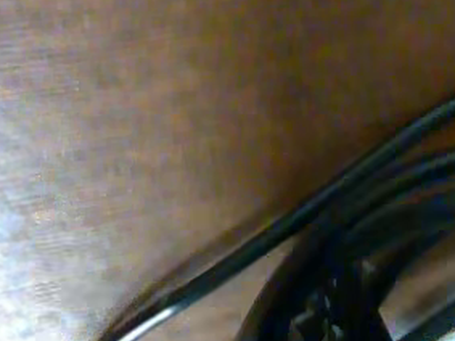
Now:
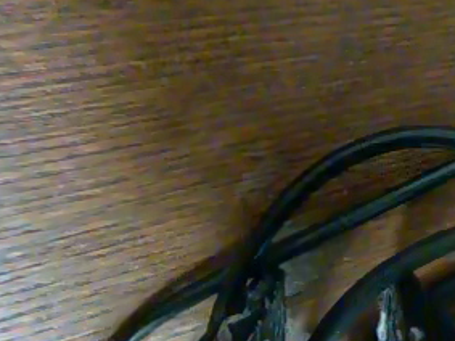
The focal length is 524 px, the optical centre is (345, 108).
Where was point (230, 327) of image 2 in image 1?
on the gripper
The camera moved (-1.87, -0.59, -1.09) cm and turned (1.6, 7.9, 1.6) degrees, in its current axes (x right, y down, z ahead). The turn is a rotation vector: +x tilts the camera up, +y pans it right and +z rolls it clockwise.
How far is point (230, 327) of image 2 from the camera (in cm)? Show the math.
In image 1: it moves with the camera, so can't triangulate
Estimated depth ≈ 7.0 cm
